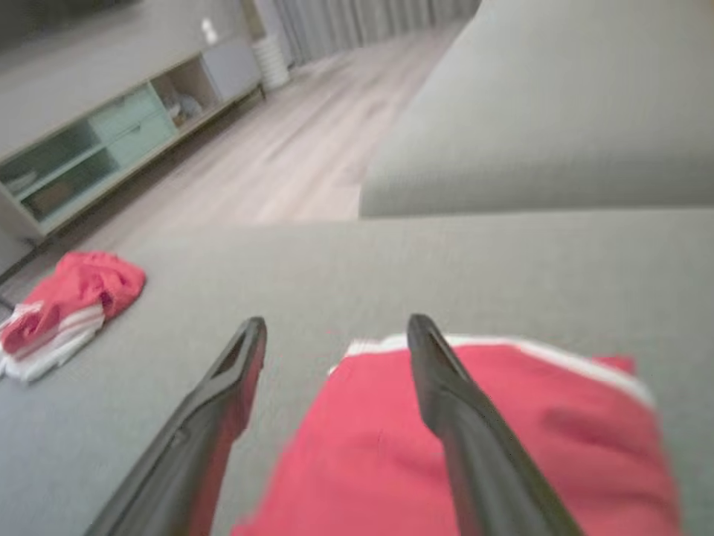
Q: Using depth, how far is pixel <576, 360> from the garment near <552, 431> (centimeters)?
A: 4.1
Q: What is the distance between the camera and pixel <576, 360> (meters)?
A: 0.165
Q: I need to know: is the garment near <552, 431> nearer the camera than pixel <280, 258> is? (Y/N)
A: Y
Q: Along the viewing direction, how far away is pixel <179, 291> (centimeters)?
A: 40.8
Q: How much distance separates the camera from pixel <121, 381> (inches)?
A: 12.4
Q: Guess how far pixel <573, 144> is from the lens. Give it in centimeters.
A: 47.2
